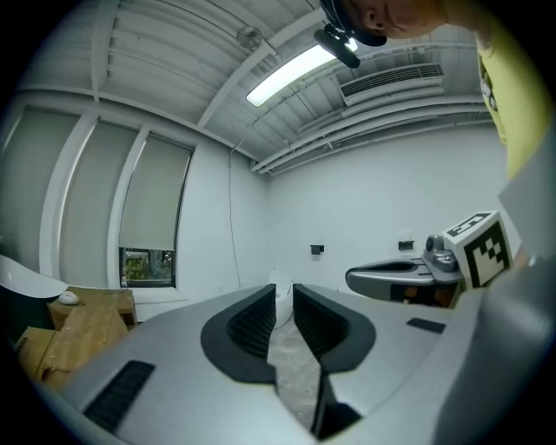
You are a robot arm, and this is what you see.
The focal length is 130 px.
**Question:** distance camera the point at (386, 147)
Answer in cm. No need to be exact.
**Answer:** ~135 cm

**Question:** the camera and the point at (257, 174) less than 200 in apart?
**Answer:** yep

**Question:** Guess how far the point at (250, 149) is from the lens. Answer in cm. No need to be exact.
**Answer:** ~223 cm

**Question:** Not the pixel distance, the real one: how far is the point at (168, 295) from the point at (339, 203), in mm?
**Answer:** ~2554 mm

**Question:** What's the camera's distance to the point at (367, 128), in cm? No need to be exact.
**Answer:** ~125 cm

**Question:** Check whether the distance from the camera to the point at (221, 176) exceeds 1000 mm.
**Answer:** yep

